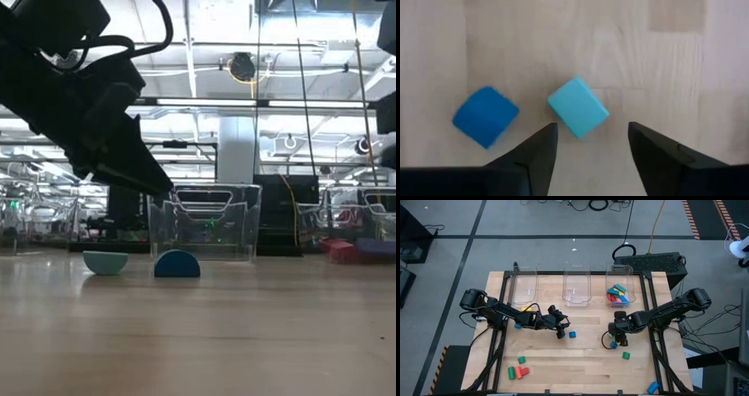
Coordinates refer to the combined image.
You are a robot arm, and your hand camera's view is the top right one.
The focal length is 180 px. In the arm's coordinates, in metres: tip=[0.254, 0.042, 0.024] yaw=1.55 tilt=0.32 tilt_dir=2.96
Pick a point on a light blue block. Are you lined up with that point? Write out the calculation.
Light blue block: at (577, 114)
Spot straight below the gripper: (589, 124)
Offset right in the picture: about -0.009 m
Offset up in the picture: about 0.008 m
Picture right, in the arm's axes = (cos(yaw), sin(yaw)) = (cos(1.55), sin(1.55)) = (0.021, 1.000)
Picture up, in the arm's axes = (-sin(yaw), cos(yaw)) = (-1.000, 0.021)
Move = offset right * picture right + offset up * picture up = -0.009 * (0.021, 1.000) + 0.008 * (-1.000, 0.021) = (-0.008, -0.009) m
Target = tip + move = (0.254, 0.042) + (-0.008, -0.009) = (0.246, 0.033) m
Distance to move = sqrt((-0.008)^2 + (-0.009)^2) = 0.012 m
Lined up (within 0.02 m)? 0.012 < 0.02, so yes
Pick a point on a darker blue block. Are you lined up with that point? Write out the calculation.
Darker blue block: at (485, 115)
Spot straight below the gripper: (589, 124)
Offset right in the picture: about -0.071 m
Offset up in the picture: about 0.007 m
Picture right, in the arm's axes = (cos(yaw), sin(yaw)) = (cos(1.55), sin(1.55)) = (0.021, 1.000)
Picture up, in the arm's axes = (-sin(yaw), cos(yaw)) = (-1.000, 0.021)
Move = offset right * picture right + offset up * picture up = -0.071 * (0.021, 1.000) + 0.007 * (-1.000, 0.021) = (-0.008, -0.071) m
Target = tip + move = (0.254, 0.042) + (-0.008, -0.071) = (0.246, -0.029) m
Distance to move = sqrt((-0.008)^2 + (-0.071)^2) = 0.071 m
Lined up (within 0.02 m)? 0.071 >= 0.02, so no
